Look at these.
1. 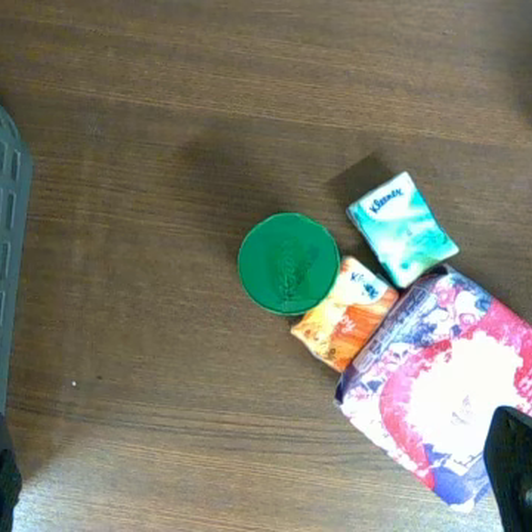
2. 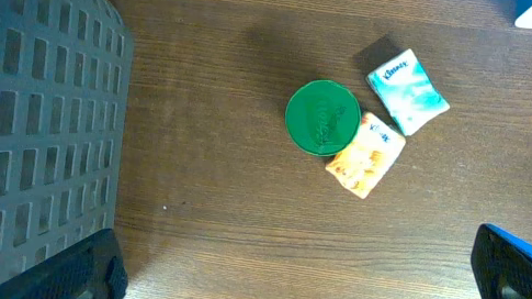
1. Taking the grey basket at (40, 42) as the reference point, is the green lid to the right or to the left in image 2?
right
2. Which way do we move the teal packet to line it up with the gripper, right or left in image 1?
left
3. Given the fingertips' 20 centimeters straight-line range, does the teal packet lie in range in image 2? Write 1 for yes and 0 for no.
0
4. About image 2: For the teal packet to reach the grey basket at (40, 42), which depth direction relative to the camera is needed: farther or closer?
closer
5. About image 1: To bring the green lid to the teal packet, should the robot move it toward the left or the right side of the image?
right
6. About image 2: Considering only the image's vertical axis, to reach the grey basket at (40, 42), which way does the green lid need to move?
up
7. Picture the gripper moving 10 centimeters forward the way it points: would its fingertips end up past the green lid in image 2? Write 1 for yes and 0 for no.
0
